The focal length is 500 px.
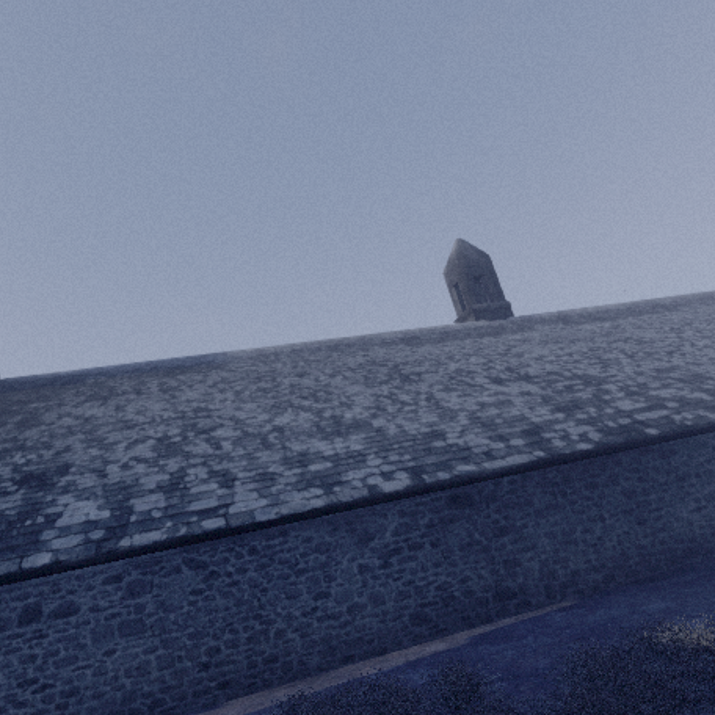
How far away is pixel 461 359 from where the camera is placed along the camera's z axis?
56.9ft

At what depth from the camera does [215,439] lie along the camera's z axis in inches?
463

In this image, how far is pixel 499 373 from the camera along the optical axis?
16.1 meters

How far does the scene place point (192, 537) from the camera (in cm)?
866

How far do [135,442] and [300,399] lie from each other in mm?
4546

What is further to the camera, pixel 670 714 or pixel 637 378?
pixel 637 378

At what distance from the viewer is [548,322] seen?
21.6 m

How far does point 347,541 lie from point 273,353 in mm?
9144

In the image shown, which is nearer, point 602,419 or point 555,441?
point 555,441

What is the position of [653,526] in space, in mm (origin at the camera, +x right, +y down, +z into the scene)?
(6597, 3877, 11885)

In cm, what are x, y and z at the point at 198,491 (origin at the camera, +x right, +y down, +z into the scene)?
(-330, 280, 986)

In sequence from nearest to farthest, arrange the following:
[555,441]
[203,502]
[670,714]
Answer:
[670,714] → [203,502] → [555,441]

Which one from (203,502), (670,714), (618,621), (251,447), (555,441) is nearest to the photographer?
(670,714)

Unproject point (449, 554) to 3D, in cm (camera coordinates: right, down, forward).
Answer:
(183, 405, 1019)

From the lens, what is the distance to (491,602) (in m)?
10.1

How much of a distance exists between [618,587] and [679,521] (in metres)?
2.51

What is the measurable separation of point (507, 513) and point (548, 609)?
196 cm

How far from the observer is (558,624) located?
8.82 m

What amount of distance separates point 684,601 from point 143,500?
389 inches

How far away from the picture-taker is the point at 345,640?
8.94 meters

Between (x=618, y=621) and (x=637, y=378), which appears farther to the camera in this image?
(x=637, y=378)

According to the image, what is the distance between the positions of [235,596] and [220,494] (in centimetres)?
203

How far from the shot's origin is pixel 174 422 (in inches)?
490
